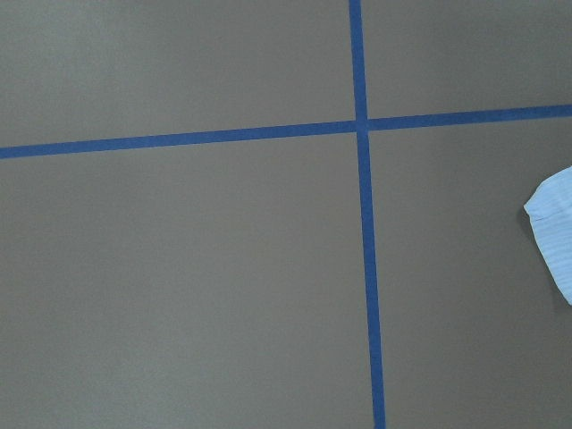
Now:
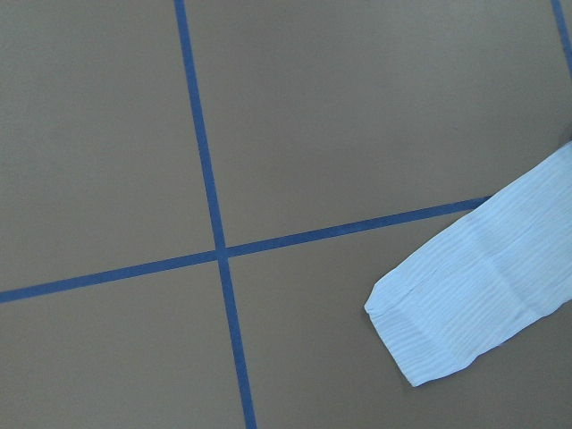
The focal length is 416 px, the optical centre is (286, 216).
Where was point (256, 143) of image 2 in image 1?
out of view
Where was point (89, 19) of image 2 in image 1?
out of view
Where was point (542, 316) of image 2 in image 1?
out of view
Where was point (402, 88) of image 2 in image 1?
out of view
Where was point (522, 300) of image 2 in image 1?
out of view
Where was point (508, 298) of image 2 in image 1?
out of view
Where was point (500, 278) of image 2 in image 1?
out of view
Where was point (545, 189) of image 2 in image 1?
out of view
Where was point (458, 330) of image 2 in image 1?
out of view
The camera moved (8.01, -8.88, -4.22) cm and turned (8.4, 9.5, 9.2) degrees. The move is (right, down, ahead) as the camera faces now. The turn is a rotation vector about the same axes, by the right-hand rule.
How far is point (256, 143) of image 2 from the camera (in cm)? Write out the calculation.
Match in image 1: out of view, so can't triangulate
Estimated depth ≈ 42.6 cm
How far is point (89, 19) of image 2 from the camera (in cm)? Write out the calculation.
Match in image 1: out of view, so can't triangulate
Estimated depth ≈ 43.0 cm
